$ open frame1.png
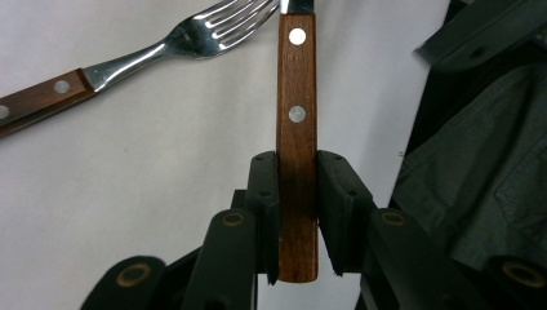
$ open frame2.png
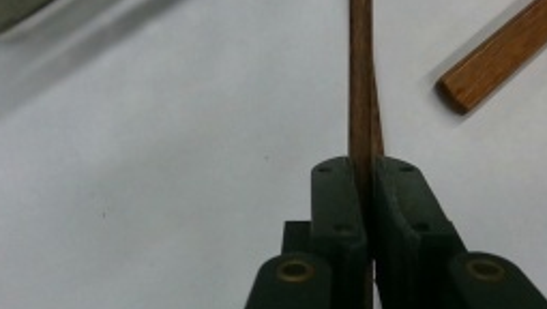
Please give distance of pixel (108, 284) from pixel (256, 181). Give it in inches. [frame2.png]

2.4 inches

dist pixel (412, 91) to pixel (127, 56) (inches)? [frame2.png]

4.1 inches

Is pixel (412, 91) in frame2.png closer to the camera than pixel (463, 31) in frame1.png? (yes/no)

no

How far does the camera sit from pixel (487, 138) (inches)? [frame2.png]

6.6 inches

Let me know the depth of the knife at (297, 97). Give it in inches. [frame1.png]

3.6 inches

